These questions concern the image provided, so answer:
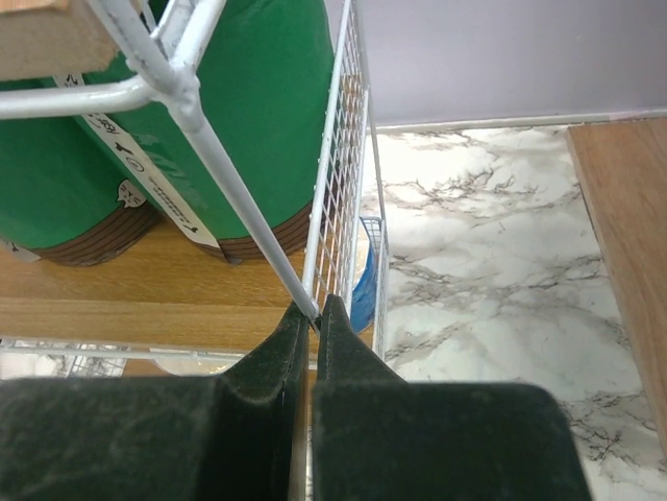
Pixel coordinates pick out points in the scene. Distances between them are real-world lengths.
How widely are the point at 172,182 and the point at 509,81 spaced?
488 millimetres

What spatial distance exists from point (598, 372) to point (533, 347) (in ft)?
0.200

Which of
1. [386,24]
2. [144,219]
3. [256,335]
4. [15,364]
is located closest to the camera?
[256,335]

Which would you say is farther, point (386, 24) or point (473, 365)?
point (386, 24)

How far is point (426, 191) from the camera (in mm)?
524

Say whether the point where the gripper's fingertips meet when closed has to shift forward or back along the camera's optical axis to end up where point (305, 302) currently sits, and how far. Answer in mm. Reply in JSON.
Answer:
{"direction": "back", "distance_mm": 30}

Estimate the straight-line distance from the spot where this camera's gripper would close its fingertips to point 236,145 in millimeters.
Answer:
68

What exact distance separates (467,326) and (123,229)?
1.124ft

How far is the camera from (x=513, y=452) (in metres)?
0.030

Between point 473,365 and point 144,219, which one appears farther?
point 473,365

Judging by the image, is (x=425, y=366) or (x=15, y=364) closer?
(x=425, y=366)

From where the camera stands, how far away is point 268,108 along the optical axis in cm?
14.9

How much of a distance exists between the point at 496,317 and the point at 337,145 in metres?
0.331

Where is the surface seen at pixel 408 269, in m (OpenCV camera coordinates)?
(0.083, 0.020, 0.476)

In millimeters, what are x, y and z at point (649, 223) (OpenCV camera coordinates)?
(342, -32, 441)

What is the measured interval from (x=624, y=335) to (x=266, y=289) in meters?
0.382

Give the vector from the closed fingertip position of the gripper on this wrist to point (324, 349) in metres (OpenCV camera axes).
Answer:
(0.003, 0.003, -0.055)

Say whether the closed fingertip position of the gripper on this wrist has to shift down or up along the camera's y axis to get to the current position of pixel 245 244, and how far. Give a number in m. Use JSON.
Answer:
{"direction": "up", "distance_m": 0.024}

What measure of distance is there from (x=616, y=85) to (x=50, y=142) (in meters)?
0.596

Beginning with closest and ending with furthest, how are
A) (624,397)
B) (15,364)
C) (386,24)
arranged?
1. (624,397)
2. (386,24)
3. (15,364)

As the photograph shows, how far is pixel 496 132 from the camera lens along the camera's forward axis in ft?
1.807

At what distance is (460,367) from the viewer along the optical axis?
0.414m

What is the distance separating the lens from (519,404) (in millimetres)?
33

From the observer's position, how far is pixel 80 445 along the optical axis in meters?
0.031

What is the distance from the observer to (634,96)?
51.4 cm

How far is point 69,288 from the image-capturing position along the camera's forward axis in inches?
8.96

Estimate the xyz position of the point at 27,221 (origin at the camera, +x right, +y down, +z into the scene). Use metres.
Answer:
(-0.151, -0.015, 0.198)
